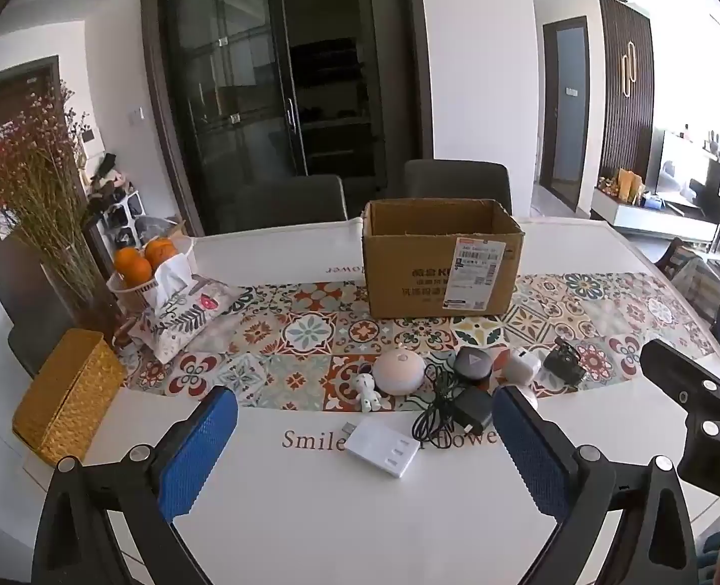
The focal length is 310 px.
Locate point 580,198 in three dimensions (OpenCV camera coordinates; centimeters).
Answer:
(220.3, -95.9, 241.9)

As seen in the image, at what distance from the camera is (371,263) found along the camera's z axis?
44.1 centimetres

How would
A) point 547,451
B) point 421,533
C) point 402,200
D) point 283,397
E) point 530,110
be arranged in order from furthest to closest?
point 530,110
point 402,200
point 283,397
point 421,533
point 547,451

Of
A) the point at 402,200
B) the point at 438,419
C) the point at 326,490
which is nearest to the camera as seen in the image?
the point at 326,490

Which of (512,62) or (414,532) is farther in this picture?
(512,62)

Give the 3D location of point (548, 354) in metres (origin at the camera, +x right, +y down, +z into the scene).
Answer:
(0.273, 0.087, 0.381)

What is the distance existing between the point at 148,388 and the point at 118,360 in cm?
14.3

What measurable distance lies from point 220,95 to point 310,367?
1737mm

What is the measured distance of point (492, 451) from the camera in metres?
0.303

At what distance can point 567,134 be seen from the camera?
109.48 inches

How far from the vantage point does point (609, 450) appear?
0.847 ft

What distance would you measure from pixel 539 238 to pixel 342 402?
0.632m

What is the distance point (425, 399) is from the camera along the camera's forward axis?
0.376 m

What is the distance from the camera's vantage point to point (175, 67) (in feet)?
4.014

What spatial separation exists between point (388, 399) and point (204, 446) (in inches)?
12.87

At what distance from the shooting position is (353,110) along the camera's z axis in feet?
8.472

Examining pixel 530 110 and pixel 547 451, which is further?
pixel 530 110

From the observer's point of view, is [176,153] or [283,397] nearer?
[283,397]

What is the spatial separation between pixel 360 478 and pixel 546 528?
8.77 inches

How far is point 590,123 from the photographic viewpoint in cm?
194.7

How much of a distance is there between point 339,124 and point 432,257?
9.101ft

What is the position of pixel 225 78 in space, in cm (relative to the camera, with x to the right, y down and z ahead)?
(-77.0, -122.6, 133.1)

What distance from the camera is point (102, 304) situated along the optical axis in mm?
486
